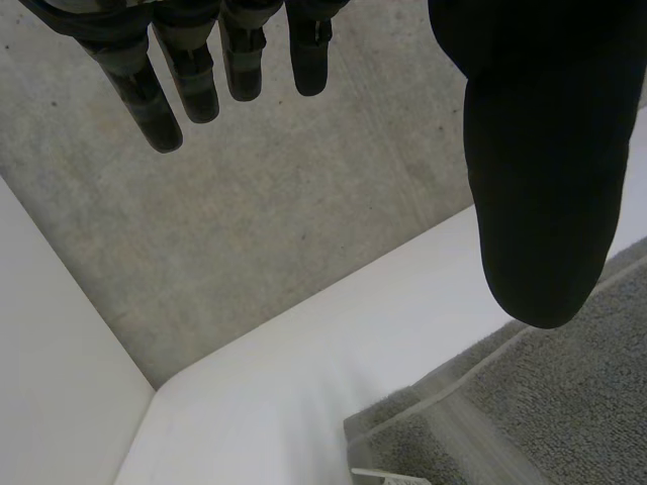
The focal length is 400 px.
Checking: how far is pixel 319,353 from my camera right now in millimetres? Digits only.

517

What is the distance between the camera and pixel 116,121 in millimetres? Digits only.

614

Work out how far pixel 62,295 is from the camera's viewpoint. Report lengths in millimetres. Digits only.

583

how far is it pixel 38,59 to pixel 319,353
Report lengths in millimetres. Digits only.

594

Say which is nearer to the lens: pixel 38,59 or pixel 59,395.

pixel 59,395

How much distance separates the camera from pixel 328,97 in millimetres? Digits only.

661

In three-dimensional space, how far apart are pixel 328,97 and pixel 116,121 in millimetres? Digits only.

338

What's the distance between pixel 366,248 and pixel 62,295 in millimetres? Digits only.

489

